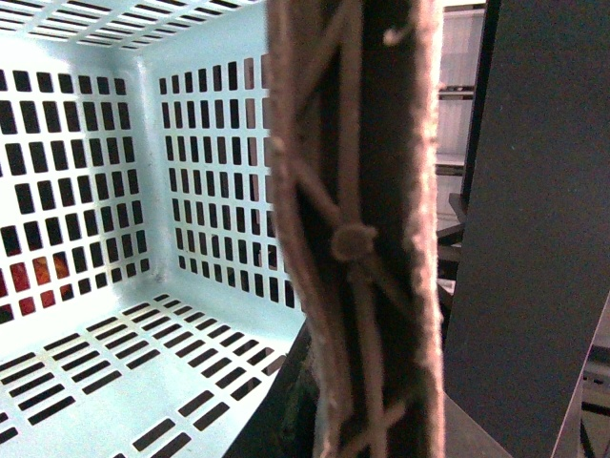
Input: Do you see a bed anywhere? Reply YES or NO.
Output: NO
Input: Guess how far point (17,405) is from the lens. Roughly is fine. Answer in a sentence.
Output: Point (17,405) sits about 24 centimeters away.
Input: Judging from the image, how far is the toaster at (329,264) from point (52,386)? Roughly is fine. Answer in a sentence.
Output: No toaster in view, so I can't say.
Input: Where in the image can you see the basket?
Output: (87,373)
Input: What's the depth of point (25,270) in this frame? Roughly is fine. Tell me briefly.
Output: Roughly 27 centimeters from the viewpoint.
